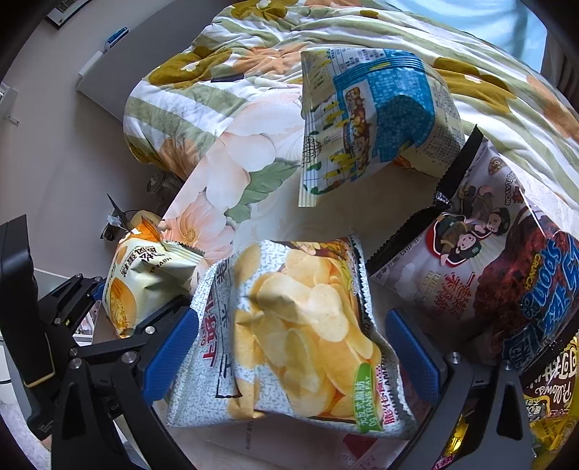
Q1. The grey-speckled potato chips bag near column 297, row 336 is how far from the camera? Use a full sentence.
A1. From where the picture was taken, the grey-speckled potato chips bag near column 297, row 336 is about 7.3 cm away.

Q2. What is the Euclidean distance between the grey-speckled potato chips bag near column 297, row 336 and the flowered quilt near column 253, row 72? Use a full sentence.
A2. The vector from the grey-speckled potato chips bag near column 297, row 336 to the flowered quilt near column 253, row 72 has a length of 76.4 cm.

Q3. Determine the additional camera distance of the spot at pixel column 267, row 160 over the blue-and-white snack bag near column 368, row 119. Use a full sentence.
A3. The range offset of the spot at pixel column 267, row 160 beyond the blue-and-white snack bag near column 368, row 119 is 9.6 cm.

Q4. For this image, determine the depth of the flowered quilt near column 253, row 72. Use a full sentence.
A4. Relative to the camera, the flowered quilt near column 253, row 72 sits at a depth of 54.6 cm.

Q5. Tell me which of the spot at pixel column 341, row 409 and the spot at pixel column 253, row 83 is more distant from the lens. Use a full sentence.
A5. Of the pair the spot at pixel column 341, row 409 and the spot at pixel column 253, row 83, the one farther out is the spot at pixel column 253, row 83.

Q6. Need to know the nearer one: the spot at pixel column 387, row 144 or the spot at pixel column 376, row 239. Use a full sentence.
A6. Between the spot at pixel column 387, row 144 and the spot at pixel column 376, row 239, the lens is nearest to the spot at pixel column 387, row 144.

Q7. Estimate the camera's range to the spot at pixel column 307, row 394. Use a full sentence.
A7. The camera depth at the spot at pixel column 307, row 394 is 6.6 cm.

